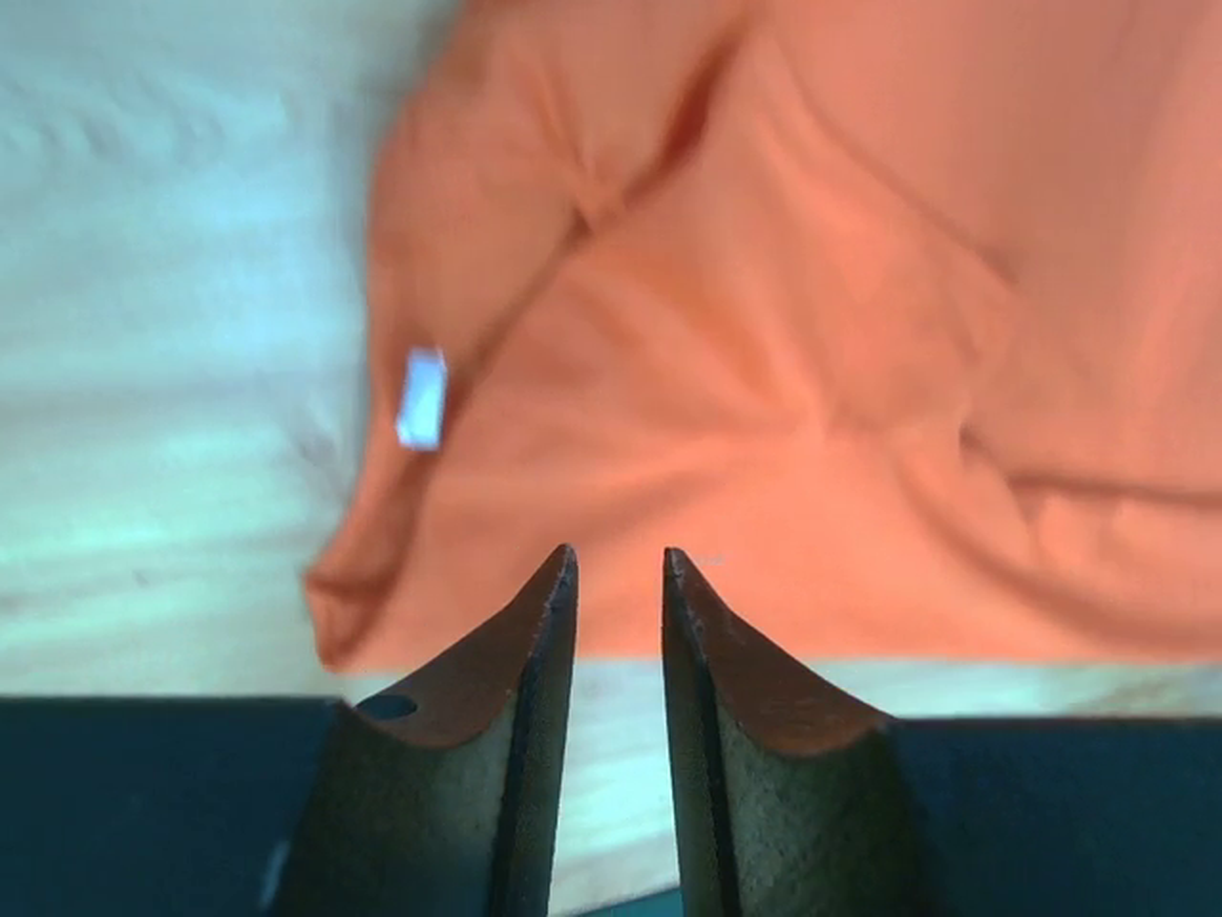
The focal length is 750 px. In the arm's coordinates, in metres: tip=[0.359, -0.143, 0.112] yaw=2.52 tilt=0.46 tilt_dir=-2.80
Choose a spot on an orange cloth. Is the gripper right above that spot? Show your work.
Orange cloth: pixel (825, 297)
Where the gripper would land: (533, 385)
Gap right in the picture ~ 0.099 m
Gap up in the picture ~ 0.022 m
Picture right, in the arm's axes = (cos(yaw), sin(yaw)) = (cos(2.52), sin(2.52)) = (-0.813, 0.582)
Picture up, in the arm's axes = (-sin(yaw), cos(yaw)) = (-0.582, -0.813)
Move = gap right * picture right + gap up * picture up = 0.099 * (-0.813, 0.582) + 0.022 * (-0.582, -0.813) = (-0.093, 0.040) m
Goal = tip + move = (0.359, -0.143) + (-0.093, 0.040) = (0.266, -0.103) m
Length of the move = sqrt((-0.093)**2 + 0.040**2) = 0.101 m
Lined up (within 0.02 m)? 0.101 >= 0.02, so no
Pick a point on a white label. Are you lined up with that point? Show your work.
White label: pixel (422, 409)
Where the gripper would land: (533, 385)
Gap right in the picture ~ -0.034 m
Gap up in the picture ~ 0.000 m
Picture right, in the arm's axes = (cos(yaw), sin(yaw)) = (cos(2.52), sin(2.52)) = (-0.813, 0.582)
Picture up, in the arm's axes = (-sin(yaw), cos(yaw)) = (-0.582, -0.813)
Move = gap right * picture right + gap up * picture up = -0.034 * (-0.813, 0.582) + 0.000 * (-0.582, -0.813) = (0.028, -0.020) m
Goal = tip + move = (0.359, -0.143) + (0.028, -0.020) = (0.387, -0.163) m
Length of the move = sqrt(0.028**2 + (-0.020)**2) = 0.034 m
Lined up (within 0.02 m)? 0.034 >= 0.02, so no
